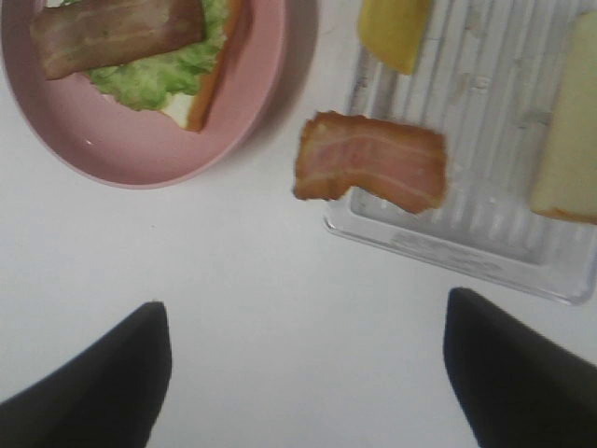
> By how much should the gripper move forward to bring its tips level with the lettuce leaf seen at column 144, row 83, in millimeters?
About 209 millimeters along the axis.
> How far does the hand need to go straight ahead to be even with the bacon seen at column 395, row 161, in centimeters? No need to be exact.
16 centimeters ahead.
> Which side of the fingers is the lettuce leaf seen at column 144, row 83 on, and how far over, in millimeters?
I'd say 94 millimeters to the left.
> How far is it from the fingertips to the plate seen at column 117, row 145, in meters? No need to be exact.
About 0.26 meters straight-line.
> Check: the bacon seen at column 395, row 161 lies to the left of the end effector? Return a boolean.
false
